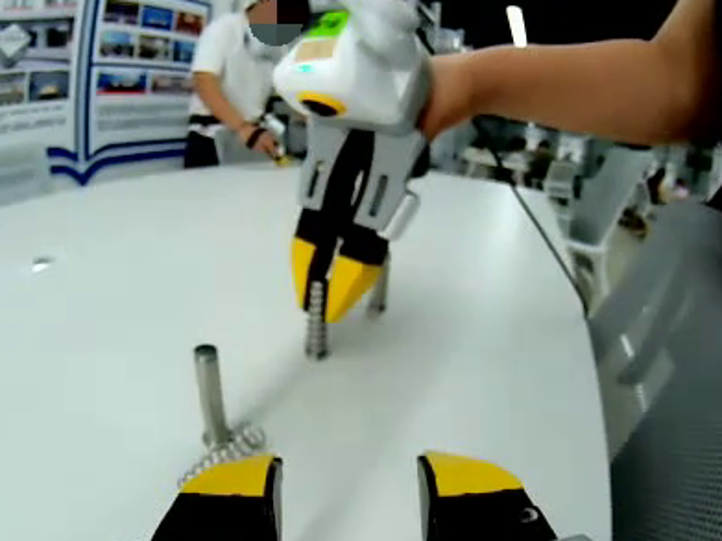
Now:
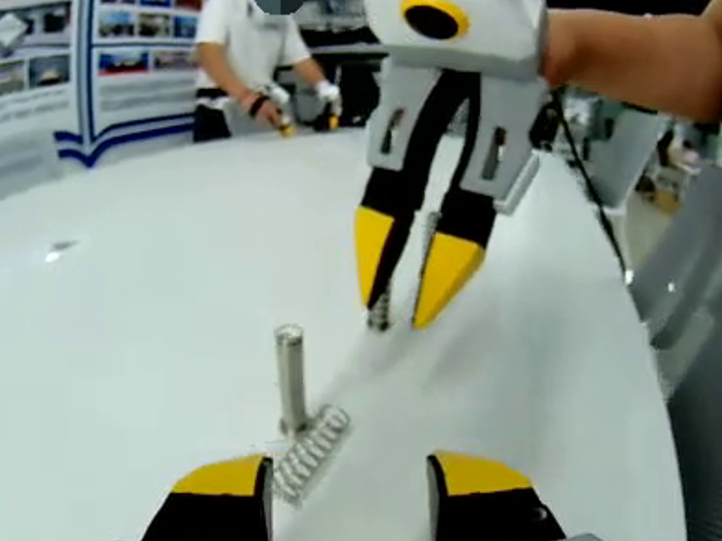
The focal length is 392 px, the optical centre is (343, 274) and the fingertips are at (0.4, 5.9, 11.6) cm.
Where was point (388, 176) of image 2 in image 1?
[312, 214]
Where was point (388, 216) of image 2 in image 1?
[313, 245]
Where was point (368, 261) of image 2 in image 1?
[300, 282]
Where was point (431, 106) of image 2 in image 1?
[342, 158]
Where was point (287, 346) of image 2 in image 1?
[204, 363]
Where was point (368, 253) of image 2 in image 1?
[299, 276]
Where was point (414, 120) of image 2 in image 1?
[330, 170]
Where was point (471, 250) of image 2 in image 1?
[358, 269]
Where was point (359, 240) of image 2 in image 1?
[293, 265]
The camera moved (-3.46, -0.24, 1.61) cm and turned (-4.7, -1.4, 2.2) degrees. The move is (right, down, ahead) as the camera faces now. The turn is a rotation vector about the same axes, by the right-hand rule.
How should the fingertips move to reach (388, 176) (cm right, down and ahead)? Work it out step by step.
Same point in image 1: (312, 214)
Lens distortion: small
With the camera's turn undone = (312, 214) rotated by (4.7, 1.4, -2.2) degrees = (318, 182)
Shift in x = 318 - 388 = -70 px
Pixels from centre = 318 - 343 = -25 px
Depth = (focal length * move right - pixels from centre * move ahead) / shift = (392 * (-3.46) - (-25) * 1.61) / (-70) = (-1356.32 - (-40.25)) / (-70) = -1316.07 / (-70) = 18.8 cm
Right of the camera: about 2.3 cm
Down from the camera: about -4.9 cm
Offset = (right, down, depth) - fingertips = (2.3, -4.9, 18.8) - (0.4, 5.9, 11.6) = (1.9, -10.8, 7.2) cm
Between the fingers? no
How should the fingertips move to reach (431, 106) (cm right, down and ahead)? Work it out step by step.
Same point in image 1: (342, 158)
Lens distortion: too large to triangulate
Estimated depth: about 17.7 cm
Right of the camera: about 4.3 cm
Down from the camera: about -8.3 cm
Offset = (right, down, depth) - fingertips = (4.3, -8.3, 17.7) - (0.4, 5.9, 11.6) = (3.9, -14.2, 6.1) cm
Between the fingers? no
